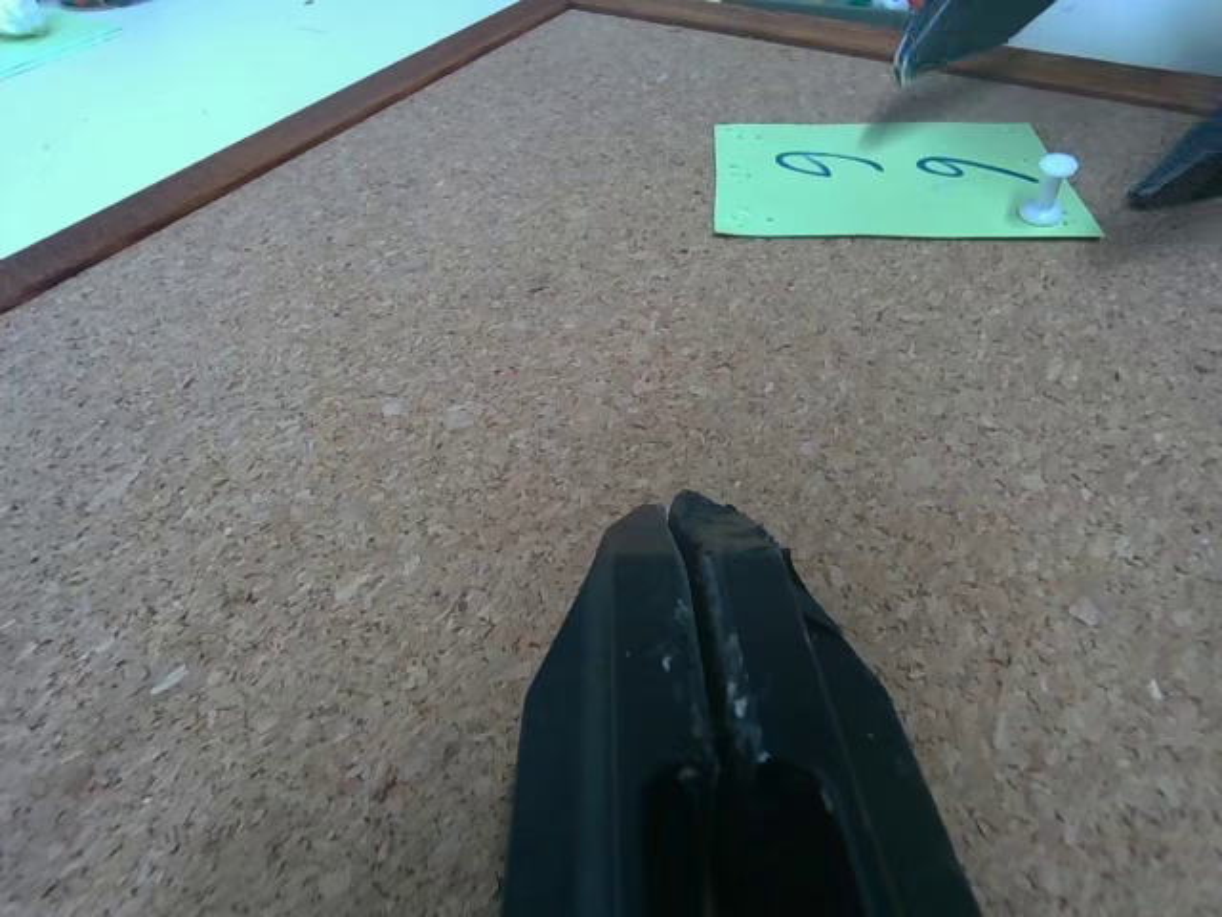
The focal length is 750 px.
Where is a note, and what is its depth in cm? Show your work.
Pixel: (879, 182)
Edge pixels: (715, 181), (1068, 181)
Size in the image = 1068 - 715 = 353 px
Actual size ≈ 7.1 cm
Depth = focal length · actual size / size in the image = 750 · 7.1 / 353 = 15.1 cm
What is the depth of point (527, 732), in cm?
6.6
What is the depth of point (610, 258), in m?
0.154
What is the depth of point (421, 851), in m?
0.084
